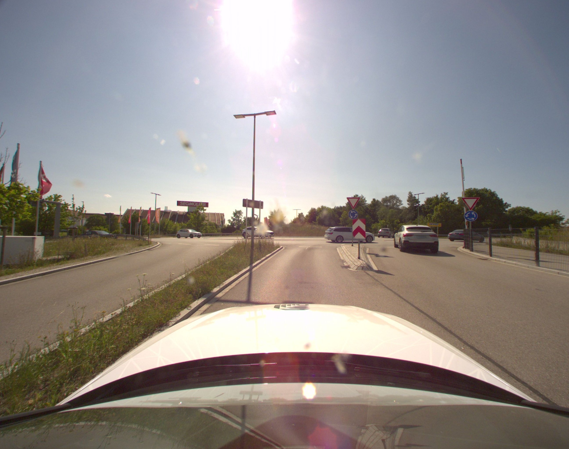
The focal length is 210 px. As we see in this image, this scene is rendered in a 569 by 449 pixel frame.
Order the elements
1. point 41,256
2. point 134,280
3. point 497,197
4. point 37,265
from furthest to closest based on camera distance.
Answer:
point 497,197
point 41,256
point 37,265
point 134,280

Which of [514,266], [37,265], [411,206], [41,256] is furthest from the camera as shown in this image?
[411,206]

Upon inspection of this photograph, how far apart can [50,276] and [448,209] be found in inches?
2448

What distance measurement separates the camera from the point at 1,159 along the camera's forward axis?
27.2 feet

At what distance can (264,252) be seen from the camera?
1025cm

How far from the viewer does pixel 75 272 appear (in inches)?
273

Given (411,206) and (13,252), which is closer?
(13,252)

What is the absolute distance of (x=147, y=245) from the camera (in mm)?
16482

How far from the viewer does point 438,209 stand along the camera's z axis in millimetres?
52253

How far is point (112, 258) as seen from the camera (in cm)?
972

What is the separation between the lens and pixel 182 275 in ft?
19.4

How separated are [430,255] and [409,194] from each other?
7060 centimetres

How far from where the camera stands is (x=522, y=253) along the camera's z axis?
1194cm

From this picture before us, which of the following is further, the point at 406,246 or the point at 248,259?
the point at 406,246

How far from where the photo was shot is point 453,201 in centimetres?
5929

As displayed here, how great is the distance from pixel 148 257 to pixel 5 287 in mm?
4718

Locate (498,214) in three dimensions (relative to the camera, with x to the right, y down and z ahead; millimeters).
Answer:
(54433, -2177, 55179)

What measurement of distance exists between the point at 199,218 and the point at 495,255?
60265mm

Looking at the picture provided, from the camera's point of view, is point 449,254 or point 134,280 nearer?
point 134,280

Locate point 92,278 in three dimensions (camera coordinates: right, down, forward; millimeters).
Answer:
(-5734, 1596, 6233)

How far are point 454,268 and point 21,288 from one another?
12.2 m

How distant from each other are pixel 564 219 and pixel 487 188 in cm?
1550

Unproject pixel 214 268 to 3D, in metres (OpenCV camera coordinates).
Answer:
(-2.19, 1.32, 6.29)
